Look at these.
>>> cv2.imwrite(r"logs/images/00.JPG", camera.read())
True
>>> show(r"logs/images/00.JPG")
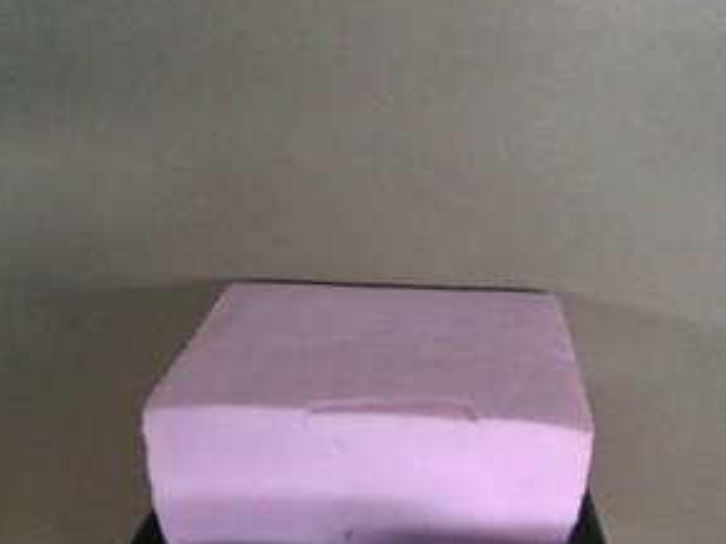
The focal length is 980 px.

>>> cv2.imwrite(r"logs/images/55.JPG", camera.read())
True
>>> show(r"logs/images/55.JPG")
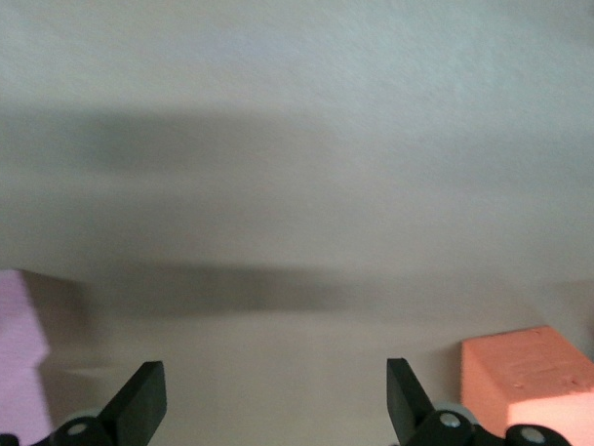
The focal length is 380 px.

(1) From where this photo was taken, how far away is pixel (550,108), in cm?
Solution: 21.2 centimetres
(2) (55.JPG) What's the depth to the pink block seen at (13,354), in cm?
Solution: 20.6 centimetres
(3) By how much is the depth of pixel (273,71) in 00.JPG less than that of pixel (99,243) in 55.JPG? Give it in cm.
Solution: 4.4 centimetres
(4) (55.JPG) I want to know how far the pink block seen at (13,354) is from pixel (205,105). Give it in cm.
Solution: 17.2 centimetres
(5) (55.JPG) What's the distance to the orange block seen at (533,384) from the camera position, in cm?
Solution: 21.7 centimetres
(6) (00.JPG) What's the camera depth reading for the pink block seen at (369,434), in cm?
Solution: 13.2 centimetres
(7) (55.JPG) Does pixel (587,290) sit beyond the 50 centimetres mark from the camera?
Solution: no
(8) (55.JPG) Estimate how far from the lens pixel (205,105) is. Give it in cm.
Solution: 20.3 centimetres
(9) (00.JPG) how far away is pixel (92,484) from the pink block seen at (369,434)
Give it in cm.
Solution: 10.2 centimetres
